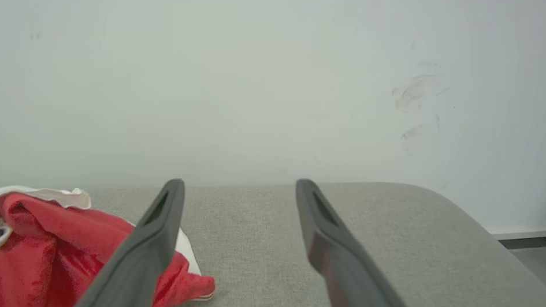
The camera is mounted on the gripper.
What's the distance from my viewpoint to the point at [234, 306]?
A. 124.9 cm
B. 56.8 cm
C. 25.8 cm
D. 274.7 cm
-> C
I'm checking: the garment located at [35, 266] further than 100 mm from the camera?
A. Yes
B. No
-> A
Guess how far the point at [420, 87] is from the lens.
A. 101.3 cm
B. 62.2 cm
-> B
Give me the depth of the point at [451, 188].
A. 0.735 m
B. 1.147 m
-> A
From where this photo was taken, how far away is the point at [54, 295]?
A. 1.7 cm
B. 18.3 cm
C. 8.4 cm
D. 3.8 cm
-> B
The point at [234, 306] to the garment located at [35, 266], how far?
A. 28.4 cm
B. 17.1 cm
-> B
